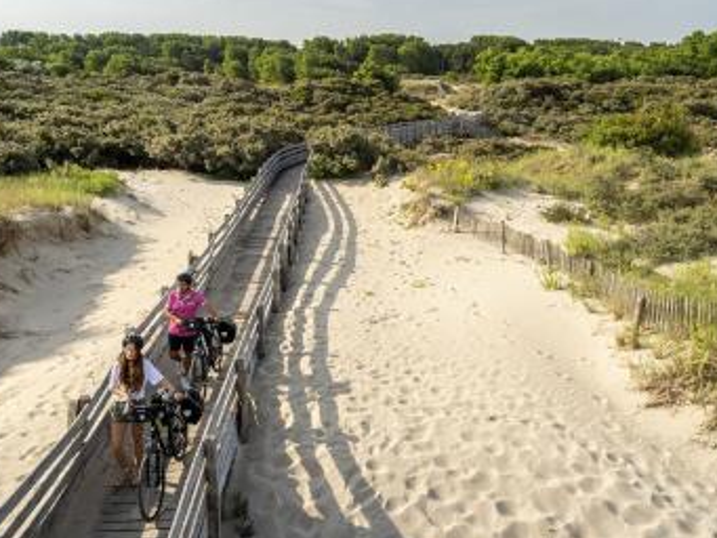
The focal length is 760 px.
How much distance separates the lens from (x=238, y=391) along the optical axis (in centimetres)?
963

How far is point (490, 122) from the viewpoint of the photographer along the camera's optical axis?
49018 mm

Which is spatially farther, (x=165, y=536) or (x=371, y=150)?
(x=371, y=150)

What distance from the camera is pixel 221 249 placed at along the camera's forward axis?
17191mm

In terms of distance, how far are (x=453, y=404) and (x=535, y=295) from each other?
579 cm

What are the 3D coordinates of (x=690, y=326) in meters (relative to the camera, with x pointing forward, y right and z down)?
(11.81, 5.32, 0.93)

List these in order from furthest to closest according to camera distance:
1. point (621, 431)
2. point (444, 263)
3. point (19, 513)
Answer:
point (444, 263), point (621, 431), point (19, 513)

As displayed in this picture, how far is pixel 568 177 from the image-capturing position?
2762 cm

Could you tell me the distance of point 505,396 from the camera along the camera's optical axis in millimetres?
11368

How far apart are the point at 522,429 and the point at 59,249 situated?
13605 millimetres

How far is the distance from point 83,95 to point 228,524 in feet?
159

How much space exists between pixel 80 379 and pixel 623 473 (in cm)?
787

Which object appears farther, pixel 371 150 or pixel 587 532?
pixel 371 150

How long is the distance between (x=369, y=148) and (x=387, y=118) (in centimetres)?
1599

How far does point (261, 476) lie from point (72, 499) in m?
2.08

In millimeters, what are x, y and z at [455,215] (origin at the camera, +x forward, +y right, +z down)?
(22974, 2972, -1640)

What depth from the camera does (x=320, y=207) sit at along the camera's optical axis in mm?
26838

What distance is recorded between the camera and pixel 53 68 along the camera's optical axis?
72.1 m

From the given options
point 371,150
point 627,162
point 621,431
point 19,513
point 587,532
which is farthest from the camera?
point 371,150

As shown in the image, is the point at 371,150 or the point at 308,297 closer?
the point at 308,297

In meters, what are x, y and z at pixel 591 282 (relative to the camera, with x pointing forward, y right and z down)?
(15.27, 4.79, 0.28)

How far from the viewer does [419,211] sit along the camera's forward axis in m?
24.2

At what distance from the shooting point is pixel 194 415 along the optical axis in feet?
28.8
